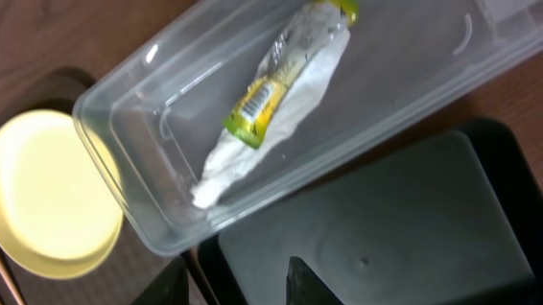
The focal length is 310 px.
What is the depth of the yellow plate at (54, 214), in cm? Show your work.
Real size: about 18.5 cm
Opposite edges: (4, 125), (84, 272)
Size in pixels = sqrt((84 - 4)^2 + (272 - 125)^2) = 167 px
Depth = focal length * real size / size in pixels = 310 * 18.5 / 167 = 34.3 cm
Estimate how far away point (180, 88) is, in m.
0.312
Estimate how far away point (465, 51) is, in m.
0.256
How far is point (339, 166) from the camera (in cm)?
28.9
